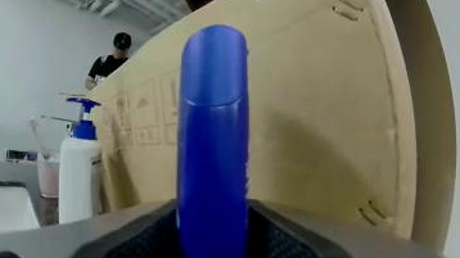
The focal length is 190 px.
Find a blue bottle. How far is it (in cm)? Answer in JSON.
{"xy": [213, 189], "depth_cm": 6.8}
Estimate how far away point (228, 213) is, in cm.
6.8
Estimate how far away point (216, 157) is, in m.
0.070
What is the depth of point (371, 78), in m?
0.088
